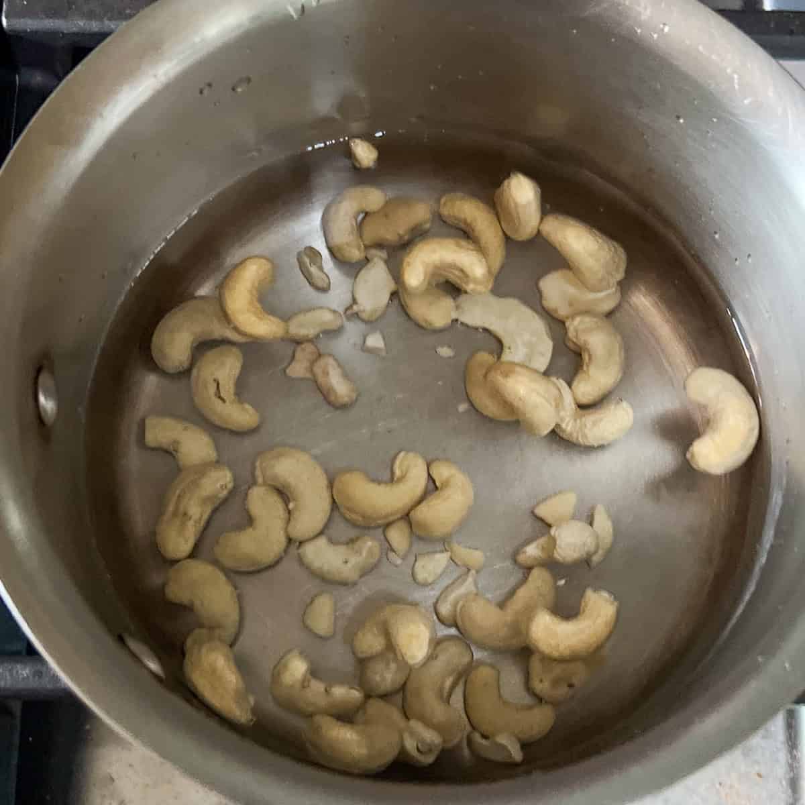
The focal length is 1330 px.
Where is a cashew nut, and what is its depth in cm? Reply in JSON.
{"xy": [439, 689], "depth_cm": 30.4}
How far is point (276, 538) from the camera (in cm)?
31.4
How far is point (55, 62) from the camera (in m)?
0.31
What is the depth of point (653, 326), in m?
0.35
